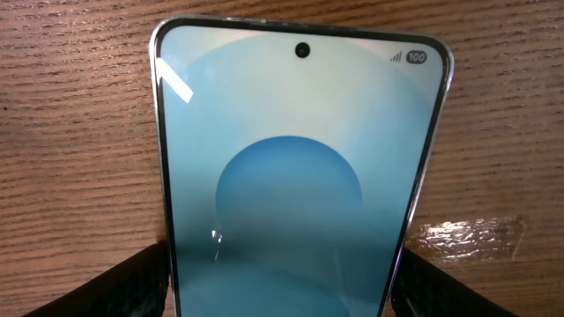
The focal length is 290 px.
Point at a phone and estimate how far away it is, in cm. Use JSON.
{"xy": [298, 104], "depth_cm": 7.0}
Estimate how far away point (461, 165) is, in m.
0.08
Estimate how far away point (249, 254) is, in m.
0.09
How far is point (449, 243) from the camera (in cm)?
9.4
